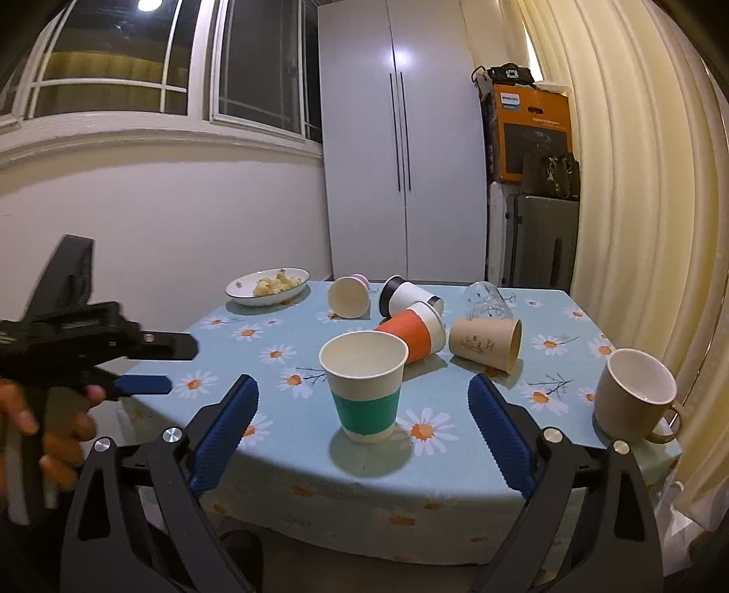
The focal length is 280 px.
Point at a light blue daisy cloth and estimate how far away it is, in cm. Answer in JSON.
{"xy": [426, 495], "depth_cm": 18.9}
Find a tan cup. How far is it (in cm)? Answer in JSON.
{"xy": [492, 342], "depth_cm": 30.6}
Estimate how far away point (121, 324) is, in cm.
11.3
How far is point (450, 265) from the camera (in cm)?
169.4
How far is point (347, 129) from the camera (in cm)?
152.5
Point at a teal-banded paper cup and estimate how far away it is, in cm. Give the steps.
Pixel: (363, 365)
Edges: (327, 379), (399, 392)
Apparent span = sqrt((399 - 327)**2 + (392 - 379)**2) = 73 px
Actual span ~ 6.1 cm
Distance = focal length * actual span / apparent span = 280 * 6.1 / 73 = 23.4 cm
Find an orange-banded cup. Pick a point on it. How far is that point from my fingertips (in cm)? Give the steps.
Where the fingertips would meet: at (363, 380), depth ~ 12.9 cm
Orange-banded cup: at (418, 326), depth ~ 33.9 cm
Ahead = object depth - fingertip depth = 33.9 - 12.9 = 21.0 cm
Right of the fingertips ~ 7.0 cm
Down from the fingertips ~ -0.8 cm
Distance = sqrt(ahead**2 + right**2 + down**2) = sqrt(21.0**2 + 7.0**2 + (-0.8)**2) = 22.2 cm
